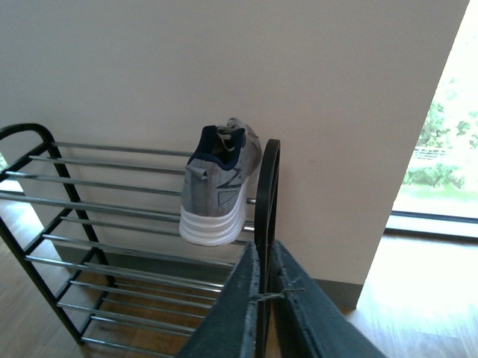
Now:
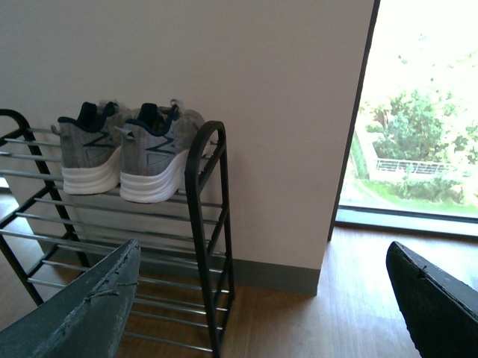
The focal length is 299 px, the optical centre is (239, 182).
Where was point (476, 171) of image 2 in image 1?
[476, 156]
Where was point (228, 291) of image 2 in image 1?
hidden
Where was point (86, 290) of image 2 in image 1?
on the gripper
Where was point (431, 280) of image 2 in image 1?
on the gripper
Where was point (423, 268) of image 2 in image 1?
on the gripper
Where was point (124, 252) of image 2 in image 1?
on the gripper
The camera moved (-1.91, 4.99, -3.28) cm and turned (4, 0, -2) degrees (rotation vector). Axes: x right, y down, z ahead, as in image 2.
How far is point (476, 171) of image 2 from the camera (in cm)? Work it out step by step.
Same point in image 1: (476, 156)
Lens distortion: small
With the camera's turn undone = (476, 156) rotated by (-4, 0, 2) degrees = (476, 185)
Parallax in y = 185 - 171 = 14 px
Pixels from centre = 185 - 182 = 3 px
Depth = (focal length * move down - pixels from centre * move ahead) / parallax = (299 * 4.99 - 3 * (-3.28)) / 14 = (1492.01 - (-9.84)) / 14 = 1501.85 / 14 = 107.3 cm
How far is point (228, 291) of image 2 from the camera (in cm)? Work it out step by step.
Same point in image 1: hidden, so can't triangulate
Estimated depth ≈ 85.8 cm
